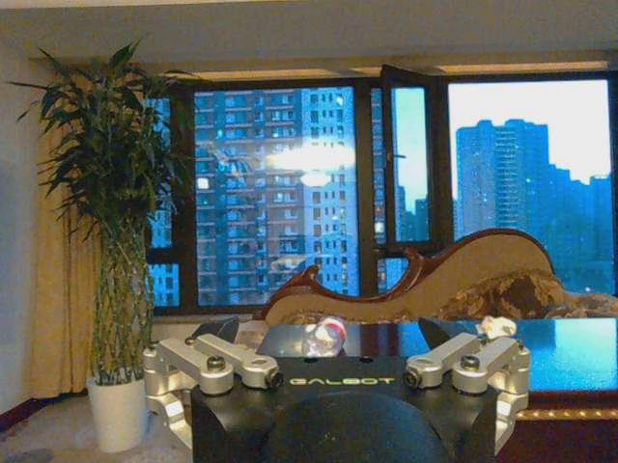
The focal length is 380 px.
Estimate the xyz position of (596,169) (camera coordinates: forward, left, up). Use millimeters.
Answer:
(2874, -2173, 504)

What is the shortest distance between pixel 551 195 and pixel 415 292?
63.43 inches

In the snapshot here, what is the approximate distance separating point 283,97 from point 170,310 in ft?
5.851

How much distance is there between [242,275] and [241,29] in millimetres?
1620

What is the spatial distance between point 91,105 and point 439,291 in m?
1.985

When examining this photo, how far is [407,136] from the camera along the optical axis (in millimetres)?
2799

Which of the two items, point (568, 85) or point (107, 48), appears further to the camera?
point (568, 85)

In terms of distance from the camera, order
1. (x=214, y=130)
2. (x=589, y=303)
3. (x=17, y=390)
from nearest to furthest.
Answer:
(x=589, y=303) → (x=17, y=390) → (x=214, y=130)

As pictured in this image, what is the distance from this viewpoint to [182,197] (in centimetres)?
280.0

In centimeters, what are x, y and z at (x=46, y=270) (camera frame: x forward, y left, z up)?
(227.7, 159.0, -21.2)

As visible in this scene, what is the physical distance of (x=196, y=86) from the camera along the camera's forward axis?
9.209 ft

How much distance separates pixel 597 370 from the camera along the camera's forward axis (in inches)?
23.23

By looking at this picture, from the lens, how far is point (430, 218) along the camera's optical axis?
2.817m

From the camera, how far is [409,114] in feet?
9.181

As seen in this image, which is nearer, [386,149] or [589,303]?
[589,303]

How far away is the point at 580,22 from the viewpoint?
2.077 m

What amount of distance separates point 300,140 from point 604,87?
2.351 meters

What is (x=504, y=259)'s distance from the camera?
6.646 ft

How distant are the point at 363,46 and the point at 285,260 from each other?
153.1 centimetres

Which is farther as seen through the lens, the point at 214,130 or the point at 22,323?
the point at 214,130

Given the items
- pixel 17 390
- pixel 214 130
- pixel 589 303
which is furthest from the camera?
pixel 214 130

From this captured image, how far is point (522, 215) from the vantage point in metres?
2.856

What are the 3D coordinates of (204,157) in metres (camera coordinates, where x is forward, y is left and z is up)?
(2.816, 0.787, 0.577)
